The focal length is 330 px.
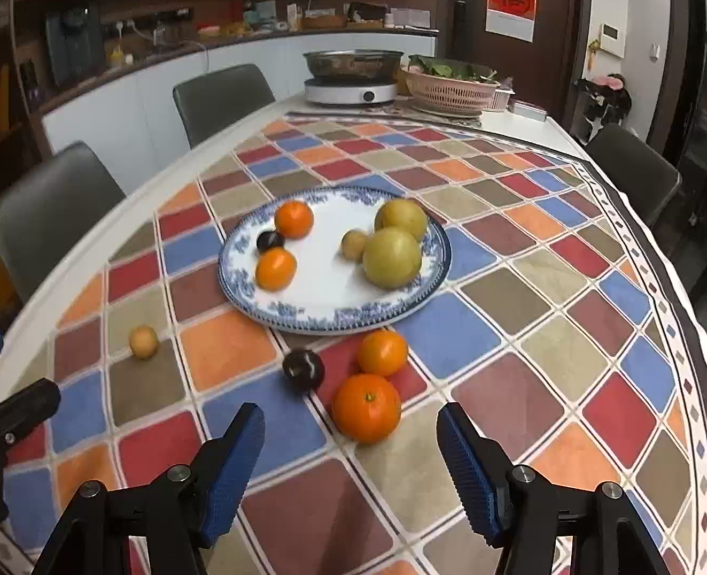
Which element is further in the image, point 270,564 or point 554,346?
point 554,346

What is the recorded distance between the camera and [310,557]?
134mm

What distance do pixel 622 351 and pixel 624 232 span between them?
0.27m

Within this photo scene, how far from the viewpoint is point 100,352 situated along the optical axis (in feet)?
0.76

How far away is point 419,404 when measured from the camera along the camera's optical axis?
0.20 metres

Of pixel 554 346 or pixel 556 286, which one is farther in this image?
pixel 556 286

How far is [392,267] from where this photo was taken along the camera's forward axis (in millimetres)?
253

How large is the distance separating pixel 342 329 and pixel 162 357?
15.0 cm

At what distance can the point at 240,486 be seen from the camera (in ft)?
0.27

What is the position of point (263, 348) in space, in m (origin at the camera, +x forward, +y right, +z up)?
(0.238, -0.068, -0.045)

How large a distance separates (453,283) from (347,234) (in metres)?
0.10

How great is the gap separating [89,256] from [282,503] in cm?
40.7

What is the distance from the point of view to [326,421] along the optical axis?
0.646ft

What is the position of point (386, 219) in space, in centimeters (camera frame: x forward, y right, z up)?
(29.1, 2.9, 6.2)

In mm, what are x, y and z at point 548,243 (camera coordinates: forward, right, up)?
(337, 227, 57)

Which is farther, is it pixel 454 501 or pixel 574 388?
pixel 574 388

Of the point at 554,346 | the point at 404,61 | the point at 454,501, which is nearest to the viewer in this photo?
the point at 454,501

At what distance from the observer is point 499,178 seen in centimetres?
45.2

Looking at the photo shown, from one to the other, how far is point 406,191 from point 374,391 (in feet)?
0.97

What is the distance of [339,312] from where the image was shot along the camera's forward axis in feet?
0.81

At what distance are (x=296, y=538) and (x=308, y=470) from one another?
1.69 inches

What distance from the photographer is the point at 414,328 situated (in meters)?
0.25

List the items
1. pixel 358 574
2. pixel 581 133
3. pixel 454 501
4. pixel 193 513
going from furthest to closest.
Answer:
pixel 581 133, pixel 454 501, pixel 358 574, pixel 193 513
